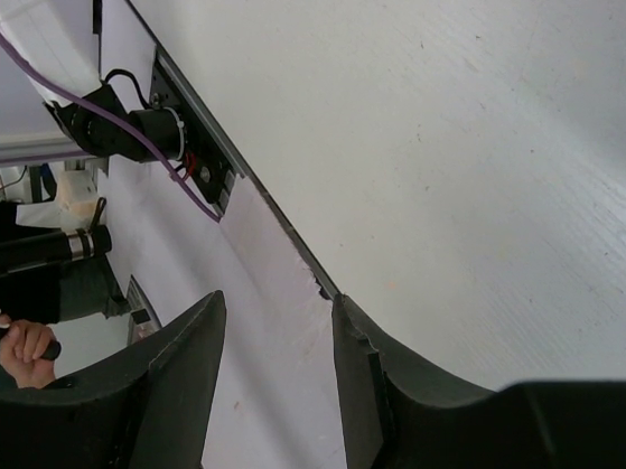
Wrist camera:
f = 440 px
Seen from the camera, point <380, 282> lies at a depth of 35.4 cm.
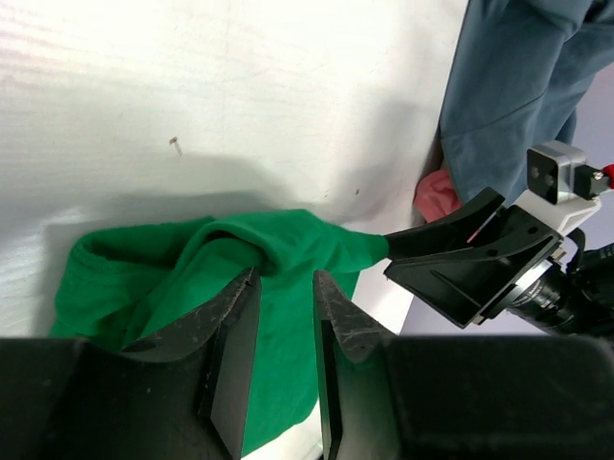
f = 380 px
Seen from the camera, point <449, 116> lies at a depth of 45.9 cm.
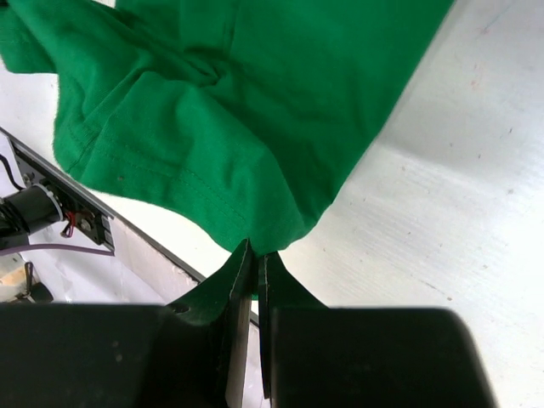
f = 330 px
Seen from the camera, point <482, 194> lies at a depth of 17.5 cm.
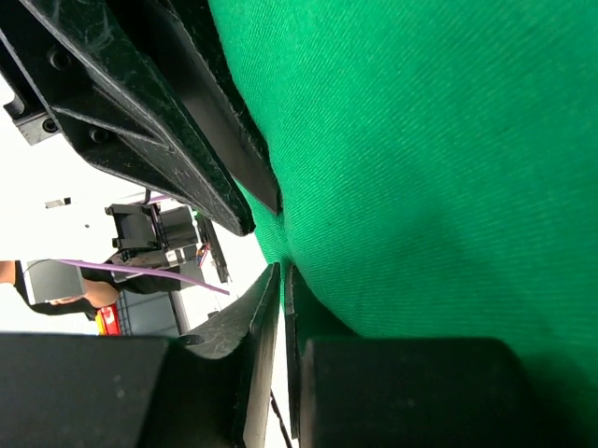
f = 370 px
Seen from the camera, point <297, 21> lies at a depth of 8.3 cm.
